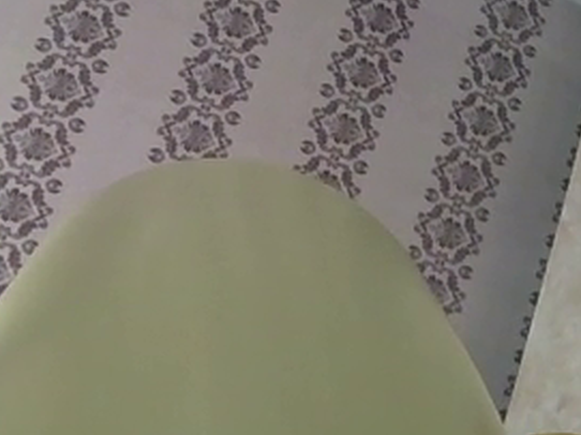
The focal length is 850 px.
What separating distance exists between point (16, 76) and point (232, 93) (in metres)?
0.204

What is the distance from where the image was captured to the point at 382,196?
838 millimetres

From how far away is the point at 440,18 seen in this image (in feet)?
2.835

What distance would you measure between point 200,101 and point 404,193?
218 mm

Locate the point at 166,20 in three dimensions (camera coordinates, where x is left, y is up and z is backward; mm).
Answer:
(118, 187, -786)

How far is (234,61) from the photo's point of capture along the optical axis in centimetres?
80.2

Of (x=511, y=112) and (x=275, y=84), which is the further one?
(x=511, y=112)

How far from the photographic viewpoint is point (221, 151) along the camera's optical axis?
79.6 cm

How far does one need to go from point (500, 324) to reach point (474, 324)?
2.7 cm

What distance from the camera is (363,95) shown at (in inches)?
32.96

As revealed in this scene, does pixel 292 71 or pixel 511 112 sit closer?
pixel 292 71

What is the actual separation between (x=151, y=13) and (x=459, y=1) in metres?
0.316

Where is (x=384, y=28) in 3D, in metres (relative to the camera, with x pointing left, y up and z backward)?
(-0.092, 0.188, -0.847)

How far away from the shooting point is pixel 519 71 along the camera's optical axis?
0.886 metres

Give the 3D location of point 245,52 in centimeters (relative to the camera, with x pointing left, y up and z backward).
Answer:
(4.4, 15.9, -80.5)

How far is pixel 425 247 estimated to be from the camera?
0.847m

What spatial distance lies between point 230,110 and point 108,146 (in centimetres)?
12.2

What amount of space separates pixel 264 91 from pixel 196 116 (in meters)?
0.072

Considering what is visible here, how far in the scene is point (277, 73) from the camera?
81.4 cm

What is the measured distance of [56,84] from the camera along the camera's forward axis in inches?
29.68
